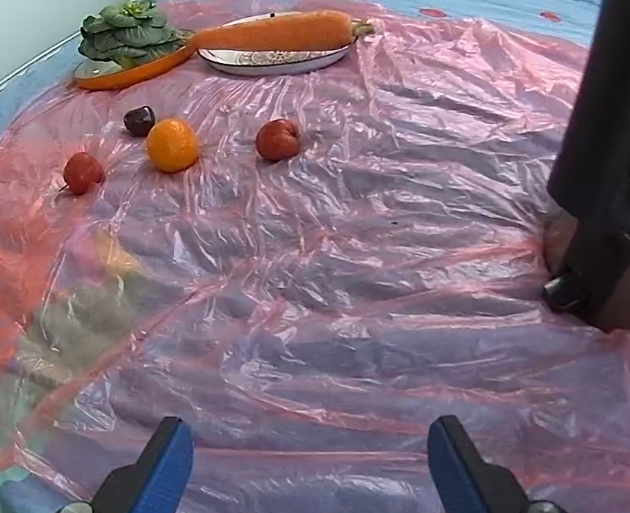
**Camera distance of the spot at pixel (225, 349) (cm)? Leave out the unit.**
22.1

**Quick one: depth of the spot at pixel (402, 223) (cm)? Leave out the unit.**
27.8

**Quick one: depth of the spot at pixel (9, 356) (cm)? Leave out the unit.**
22.9

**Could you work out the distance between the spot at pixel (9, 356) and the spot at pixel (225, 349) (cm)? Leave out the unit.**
14.6

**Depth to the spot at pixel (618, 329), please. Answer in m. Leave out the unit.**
0.211

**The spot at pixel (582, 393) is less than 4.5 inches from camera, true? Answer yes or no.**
no

